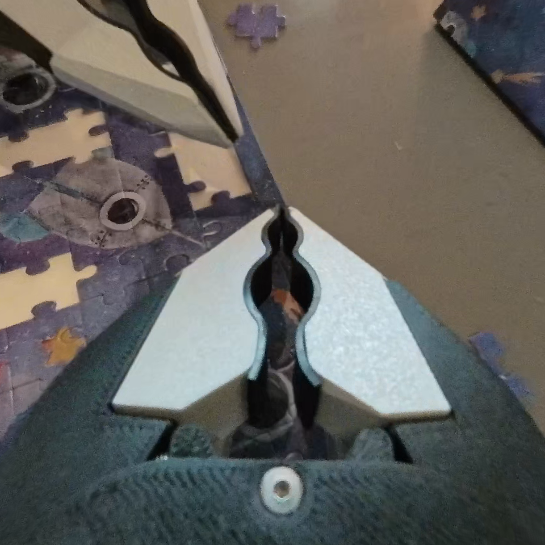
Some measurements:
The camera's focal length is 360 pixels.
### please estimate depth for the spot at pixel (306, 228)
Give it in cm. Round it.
12

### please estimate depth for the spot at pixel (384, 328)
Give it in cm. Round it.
8

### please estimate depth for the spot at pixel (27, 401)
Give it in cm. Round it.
16

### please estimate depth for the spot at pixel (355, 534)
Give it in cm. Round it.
5

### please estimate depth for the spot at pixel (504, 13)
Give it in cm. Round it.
19

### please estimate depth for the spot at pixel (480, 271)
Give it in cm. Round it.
17

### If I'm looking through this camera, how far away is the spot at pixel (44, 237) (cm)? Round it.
18

